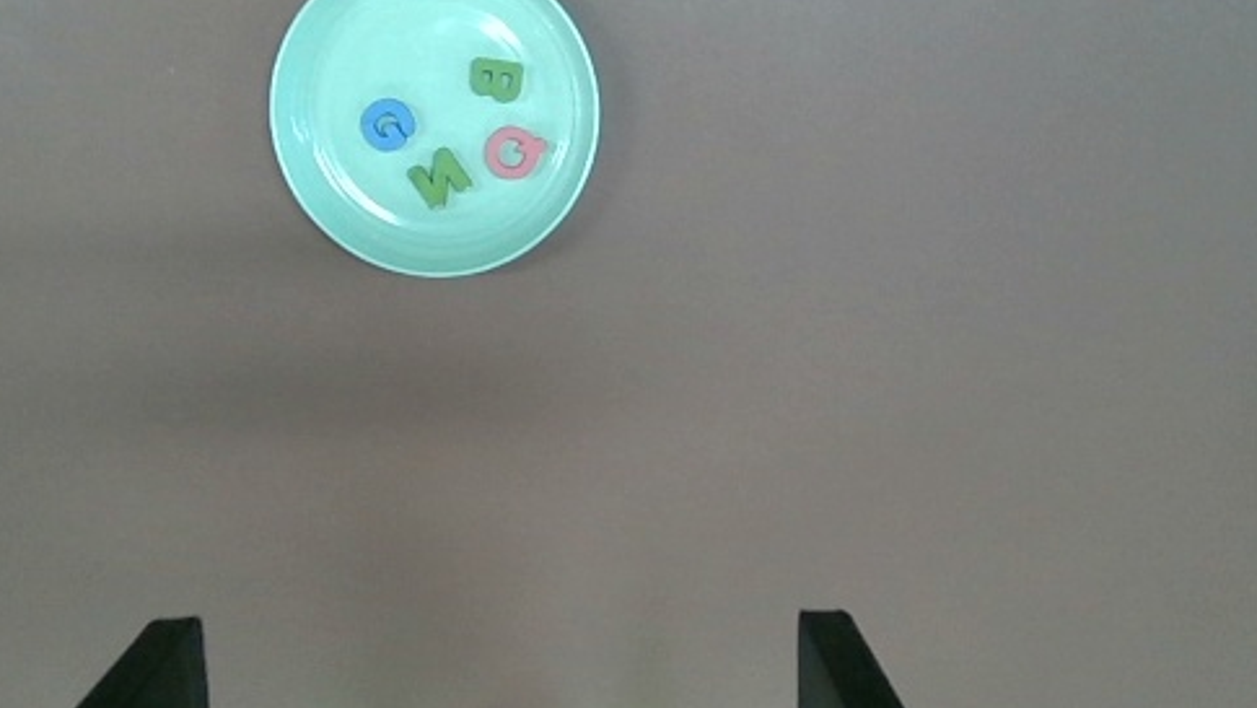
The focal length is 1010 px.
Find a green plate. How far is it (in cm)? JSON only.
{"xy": [434, 94], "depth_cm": 61.9}
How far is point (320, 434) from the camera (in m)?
0.670
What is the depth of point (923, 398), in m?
0.655
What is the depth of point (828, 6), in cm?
60.6
